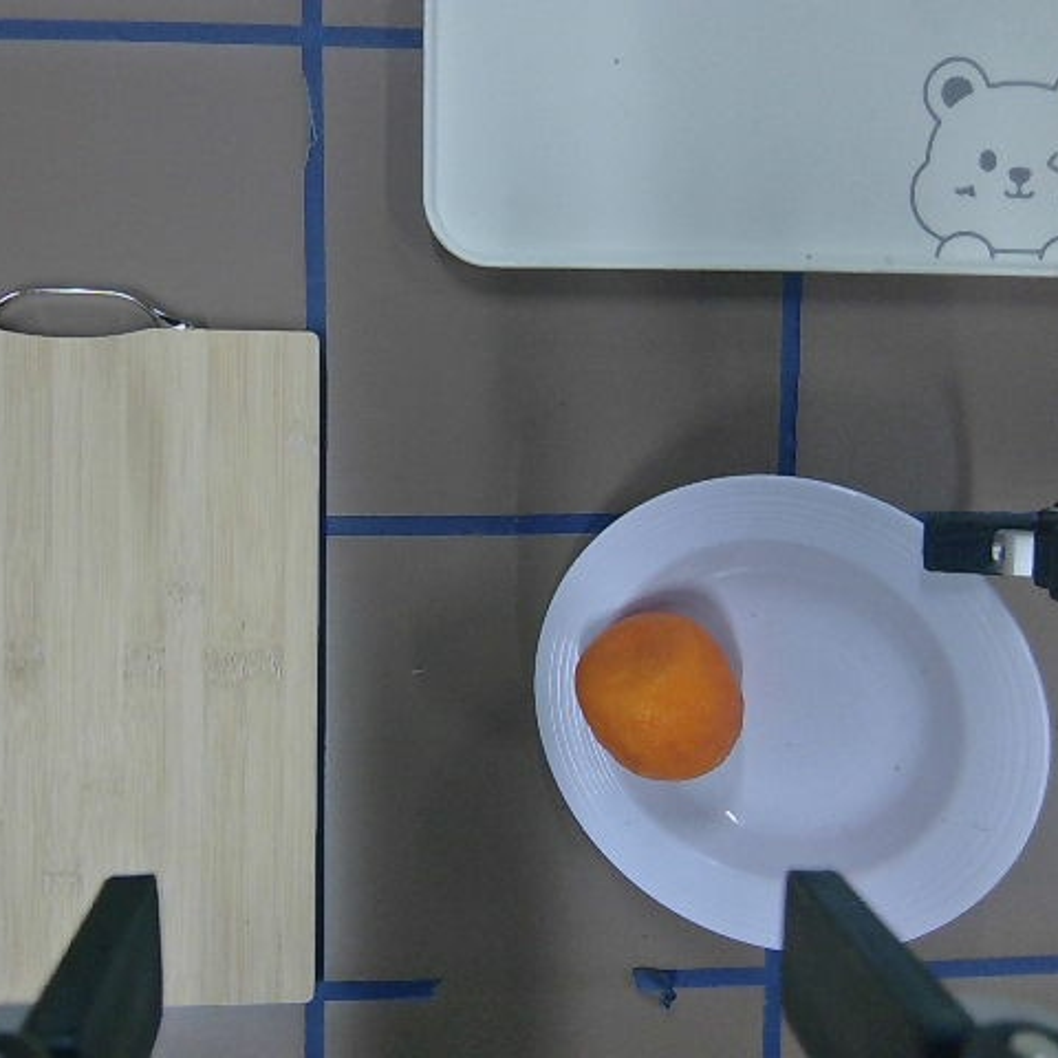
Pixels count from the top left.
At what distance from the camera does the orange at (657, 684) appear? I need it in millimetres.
483 millimetres.

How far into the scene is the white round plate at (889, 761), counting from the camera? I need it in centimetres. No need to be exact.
53 centimetres.

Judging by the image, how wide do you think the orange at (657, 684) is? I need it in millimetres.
75 millimetres.

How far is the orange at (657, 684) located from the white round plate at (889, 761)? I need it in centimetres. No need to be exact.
15 centimetres.

